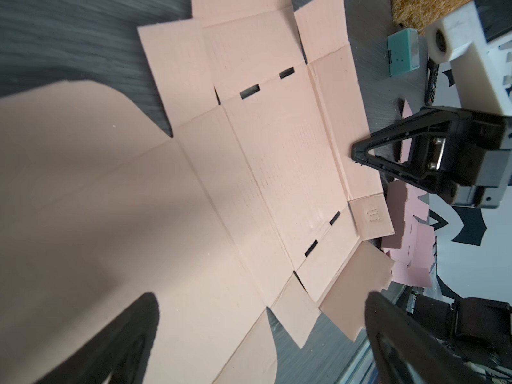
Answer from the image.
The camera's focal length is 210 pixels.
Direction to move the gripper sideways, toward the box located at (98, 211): left.
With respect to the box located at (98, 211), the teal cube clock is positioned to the right in the frame.
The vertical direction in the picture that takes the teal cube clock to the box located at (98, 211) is down.
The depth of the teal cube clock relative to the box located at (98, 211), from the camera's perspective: farther.
